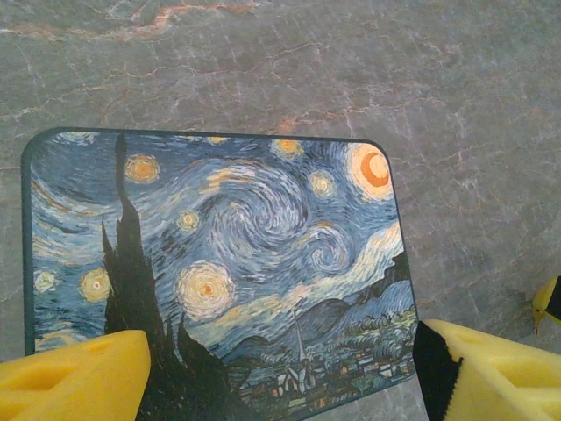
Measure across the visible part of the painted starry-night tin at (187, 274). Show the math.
Real size ≈ 17.4 cm
Edge pixels: (24, 274), (409, 274)
Size in pixels = 409 − 24 = 385 px
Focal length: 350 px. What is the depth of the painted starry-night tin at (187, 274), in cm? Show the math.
Depth = focal length × real size / size in pixels = 350 × 17.4 / 385 = 15.8 cm
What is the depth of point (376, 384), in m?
0.165
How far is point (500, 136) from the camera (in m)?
0.386
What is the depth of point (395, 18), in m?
0.347
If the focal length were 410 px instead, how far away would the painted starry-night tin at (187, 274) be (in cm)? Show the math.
Depth = focal length × real size / size in pixels = 410 × 17.4 / 385 = 18.5 cm
